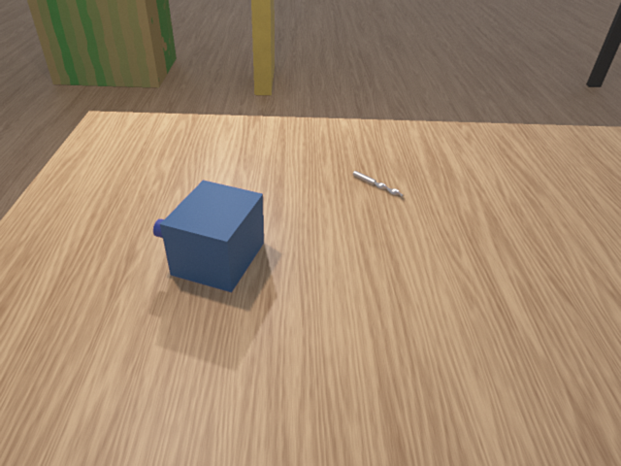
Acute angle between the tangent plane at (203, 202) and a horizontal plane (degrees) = 0°
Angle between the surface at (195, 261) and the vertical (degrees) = 0°
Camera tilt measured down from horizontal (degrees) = 39°
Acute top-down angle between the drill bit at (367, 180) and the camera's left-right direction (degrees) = 41°
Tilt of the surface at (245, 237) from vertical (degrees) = 0°
